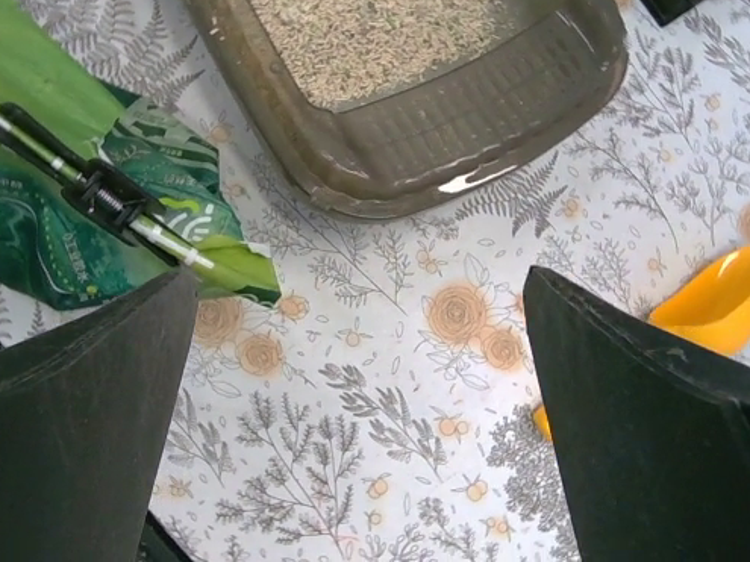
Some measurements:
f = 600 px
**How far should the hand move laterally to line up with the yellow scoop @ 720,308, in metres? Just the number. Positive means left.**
-0.246

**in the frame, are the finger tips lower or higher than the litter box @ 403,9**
lower

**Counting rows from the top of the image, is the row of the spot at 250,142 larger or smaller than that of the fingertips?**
smaller

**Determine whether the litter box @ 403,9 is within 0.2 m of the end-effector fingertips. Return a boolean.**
false

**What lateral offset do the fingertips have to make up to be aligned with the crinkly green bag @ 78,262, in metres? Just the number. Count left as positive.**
0.140

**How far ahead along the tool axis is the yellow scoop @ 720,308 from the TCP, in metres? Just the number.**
0.128

